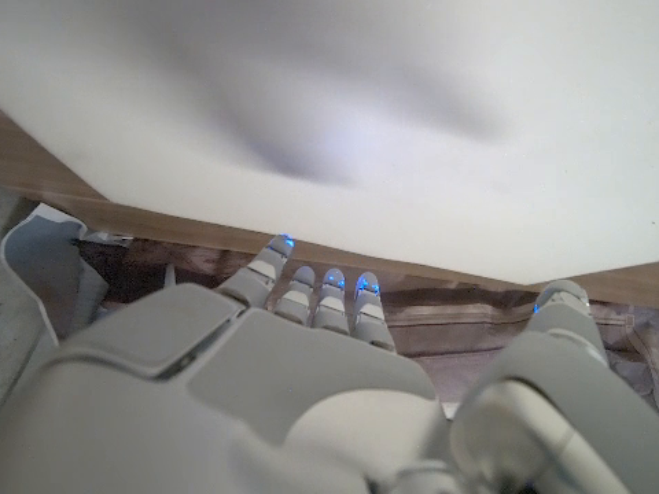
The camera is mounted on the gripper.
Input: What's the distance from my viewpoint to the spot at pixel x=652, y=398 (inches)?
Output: Approximately 20.7 in.
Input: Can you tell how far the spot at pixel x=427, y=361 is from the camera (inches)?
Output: Around 20.2 in.
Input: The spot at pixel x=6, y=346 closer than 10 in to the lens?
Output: Nope.
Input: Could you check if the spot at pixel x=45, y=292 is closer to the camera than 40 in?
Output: Yep.
